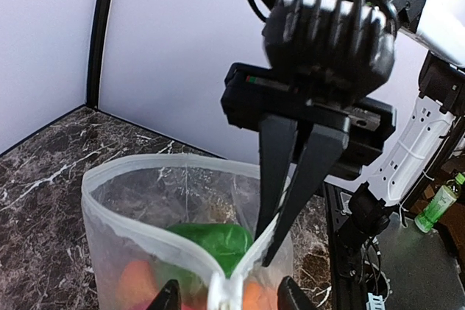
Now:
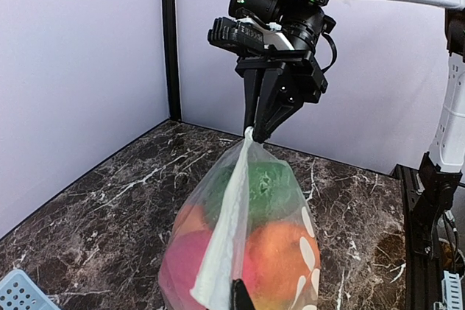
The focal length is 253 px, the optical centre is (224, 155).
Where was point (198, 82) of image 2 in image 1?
[122, 68]
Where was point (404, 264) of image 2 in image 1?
[329, 287]
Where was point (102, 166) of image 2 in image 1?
[7, 157]
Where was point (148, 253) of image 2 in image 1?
[56, 273]
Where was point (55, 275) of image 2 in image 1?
out of view
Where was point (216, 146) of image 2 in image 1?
[133, 143]
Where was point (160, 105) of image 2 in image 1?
[77, 89]
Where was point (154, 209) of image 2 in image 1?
[62, 217]
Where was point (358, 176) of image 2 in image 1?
hidden
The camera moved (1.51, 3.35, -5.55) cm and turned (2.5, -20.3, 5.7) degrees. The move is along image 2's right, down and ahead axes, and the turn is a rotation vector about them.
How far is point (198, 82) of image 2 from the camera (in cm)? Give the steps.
In image 1: (122, 68)
Lens distortion: too large to triangulate
Estimated depth: about 77.0 cm
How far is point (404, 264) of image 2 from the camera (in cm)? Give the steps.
In image 1: (329, 287)
Lens distortion: too large to triangulate
Estimated depth: about 33.4 cm
